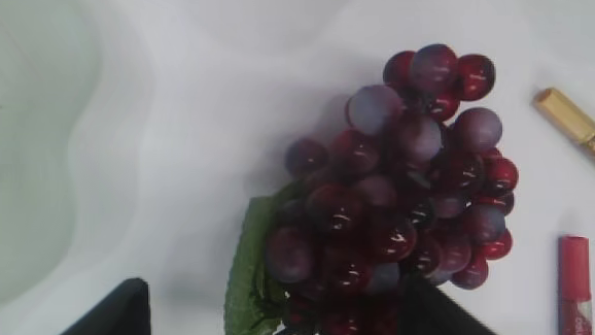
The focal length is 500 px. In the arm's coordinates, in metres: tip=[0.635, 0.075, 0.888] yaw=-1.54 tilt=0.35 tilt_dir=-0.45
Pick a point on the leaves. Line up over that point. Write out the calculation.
Leaves: pixel (254, 310)
Spot straight below the gripper: (246, 262)
Error right in the picture ≈ 0.003 m
Error up in the picture ≈ -0.019 m
Picture right, in the arm's axes = (cos(yaw), sin(yaw)) = (cos(-1.54), sin(-1.54)) = (0.031, -1.000)
Picture up, in the arm's axes = (-sin(yaw), cos(yaw)) = (1.000, 0.031)
Move = error right * picture right + error up * picture up = 0.003 * (0.031, -1.000) + (-0.019) * (1.000, 0.031) = (-0.019, -0.004) m
Target = tip + move = (0.635, 0.075) + (-0.019, -0.004) = (0.616, 0.071) m
Distance to move = sqrt((-0.019)^2 + (-0.004)^2) = 0.019 m
Lined up already (within 0.02 m)? 0.019 < 0.02, so yes
